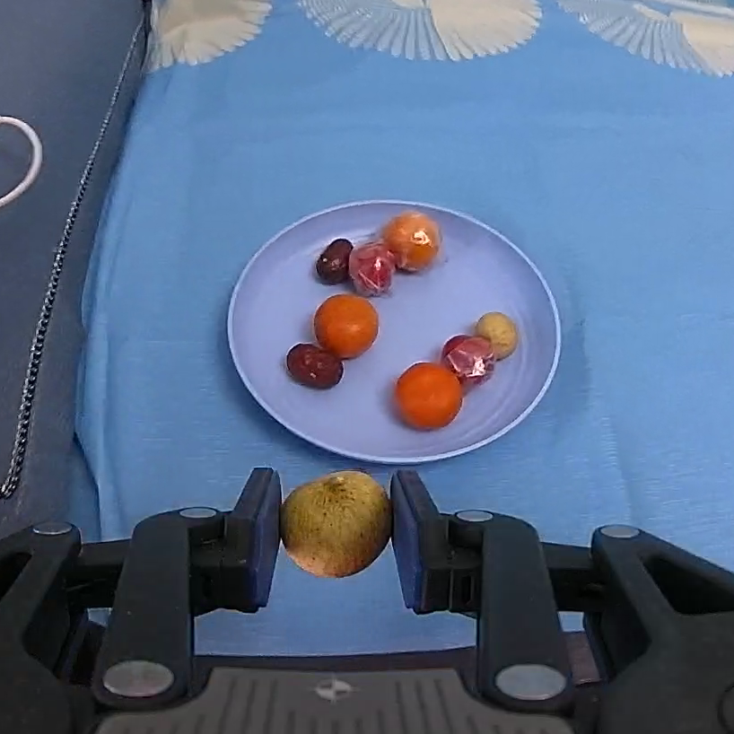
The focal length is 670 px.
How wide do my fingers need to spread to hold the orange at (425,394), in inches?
1.5 in.

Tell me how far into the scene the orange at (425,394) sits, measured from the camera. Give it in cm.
35.7 cm.

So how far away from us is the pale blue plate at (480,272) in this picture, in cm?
43.8 cm.

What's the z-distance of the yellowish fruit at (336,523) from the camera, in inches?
5.1 in.

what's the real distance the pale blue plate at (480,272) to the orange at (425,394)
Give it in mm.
118 mm.

